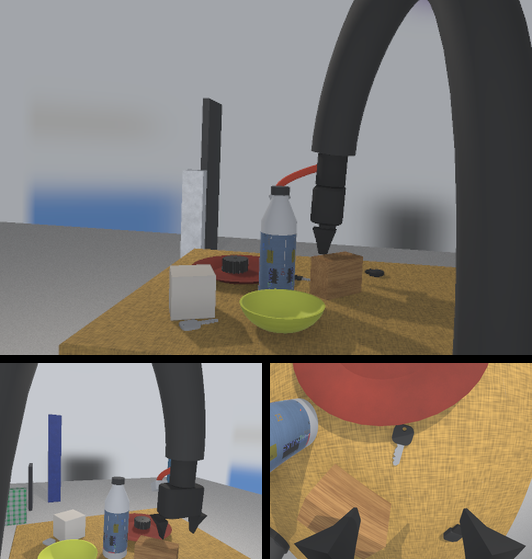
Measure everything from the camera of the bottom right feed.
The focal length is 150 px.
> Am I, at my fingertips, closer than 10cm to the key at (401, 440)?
yes
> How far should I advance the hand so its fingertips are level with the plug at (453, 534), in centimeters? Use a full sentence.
For the fingertips to be even with the plug at (453, 534), the arm must advance 4.6cm.
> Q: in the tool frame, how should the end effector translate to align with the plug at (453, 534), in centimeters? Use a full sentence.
Pointing the fingers straight at the plug at (453, 534) calls for a shift of 6.2cm to the right and 9.3cm down.
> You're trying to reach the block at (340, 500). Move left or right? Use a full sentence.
With the gripper as reference, the block at (340, 500) sits to the left.
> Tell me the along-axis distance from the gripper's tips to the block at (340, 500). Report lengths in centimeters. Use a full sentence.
To be level with the block at (340, 500), the gripper must still advance 1.6cm.
